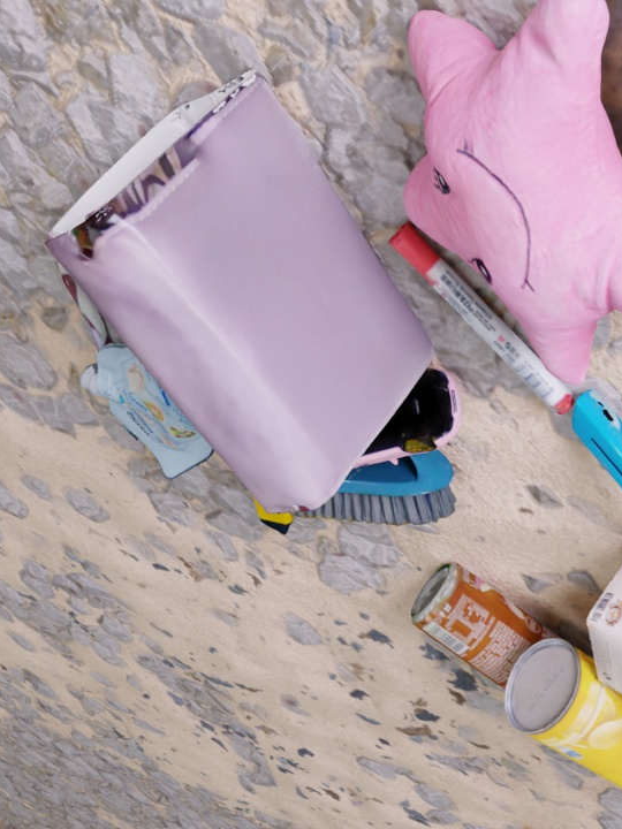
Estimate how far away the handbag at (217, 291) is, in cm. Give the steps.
Edge pixels: (180, 106), (399, 459)
Real size ≈ 23.0 cm
Size in the image = √((399 − 180)² + (459 − 106)²) = 415 px
Focal length ≈ 1060 px
Distance = focal length × real size ÷ size in the image = 1060 × 23.0 ÷ 415 = 58.7 cm
